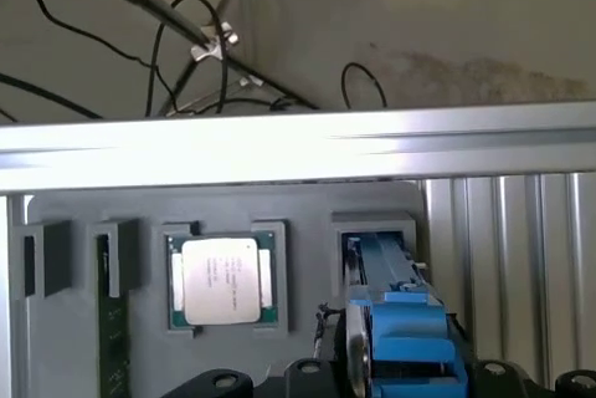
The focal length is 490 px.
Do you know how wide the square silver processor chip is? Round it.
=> 0.04 metres
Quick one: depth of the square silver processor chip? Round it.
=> 0.24 metres
